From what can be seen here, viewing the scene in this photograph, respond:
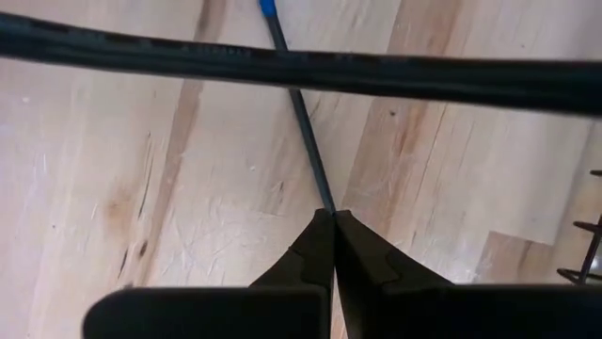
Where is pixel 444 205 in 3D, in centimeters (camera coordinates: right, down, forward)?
(7.4, 2.0, 16.5)

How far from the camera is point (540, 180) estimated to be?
17.0 cm

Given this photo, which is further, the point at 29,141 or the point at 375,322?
the point at 29,141

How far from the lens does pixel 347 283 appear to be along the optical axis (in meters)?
0.08

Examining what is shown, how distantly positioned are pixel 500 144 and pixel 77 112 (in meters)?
0.21

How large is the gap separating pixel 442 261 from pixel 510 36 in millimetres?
124

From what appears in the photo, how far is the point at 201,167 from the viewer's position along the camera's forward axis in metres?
0.14

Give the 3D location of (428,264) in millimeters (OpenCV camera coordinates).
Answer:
(67, 52, 169)

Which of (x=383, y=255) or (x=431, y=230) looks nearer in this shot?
(x=383, y=255)

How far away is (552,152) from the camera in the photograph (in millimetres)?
168

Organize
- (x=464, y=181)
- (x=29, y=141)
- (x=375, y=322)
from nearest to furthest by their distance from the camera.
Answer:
(x=375, y=322), (x=29, y=141), (x=464, y=181)

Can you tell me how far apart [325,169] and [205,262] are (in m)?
0.08

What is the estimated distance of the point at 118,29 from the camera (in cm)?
13.2

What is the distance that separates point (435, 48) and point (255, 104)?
0.09m

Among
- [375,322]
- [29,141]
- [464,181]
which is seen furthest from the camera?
[464,181]

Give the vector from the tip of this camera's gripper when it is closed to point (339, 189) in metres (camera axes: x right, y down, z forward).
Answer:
(0.006, -0.008, 0.046)

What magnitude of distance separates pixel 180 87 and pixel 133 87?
0.067 feet

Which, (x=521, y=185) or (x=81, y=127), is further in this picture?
(x=521, y=185)

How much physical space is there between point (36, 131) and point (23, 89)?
0.059 feet

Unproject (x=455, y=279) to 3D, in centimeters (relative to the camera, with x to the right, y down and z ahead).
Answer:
(8.5, 6.2, 17.3)

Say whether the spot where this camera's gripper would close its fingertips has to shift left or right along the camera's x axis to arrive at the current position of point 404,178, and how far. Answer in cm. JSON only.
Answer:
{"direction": "right", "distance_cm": 4.1}

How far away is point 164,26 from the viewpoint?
0.439 feet

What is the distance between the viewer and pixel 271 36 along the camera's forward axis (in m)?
0.14

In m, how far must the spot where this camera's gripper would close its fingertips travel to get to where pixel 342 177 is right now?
0.05

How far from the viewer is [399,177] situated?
0.16 meters

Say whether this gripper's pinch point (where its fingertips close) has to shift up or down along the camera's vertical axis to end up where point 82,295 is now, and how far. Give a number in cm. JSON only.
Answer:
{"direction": "down", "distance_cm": 4.3}

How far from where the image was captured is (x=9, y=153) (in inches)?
5.25
